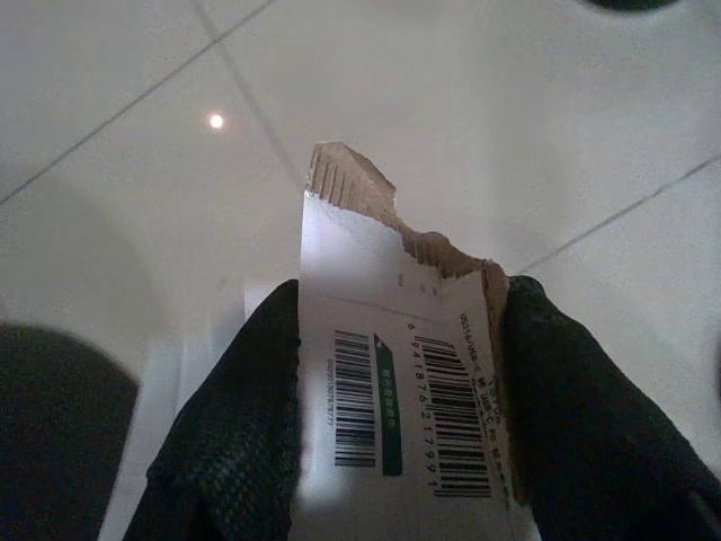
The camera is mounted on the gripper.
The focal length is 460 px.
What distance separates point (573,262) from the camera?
0.567 m
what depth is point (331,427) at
0.075 m
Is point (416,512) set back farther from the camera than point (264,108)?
No
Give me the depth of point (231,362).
0.073 m
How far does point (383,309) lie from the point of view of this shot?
0.097 m
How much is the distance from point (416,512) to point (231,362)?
0.038 m
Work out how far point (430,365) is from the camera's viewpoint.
0.091 m
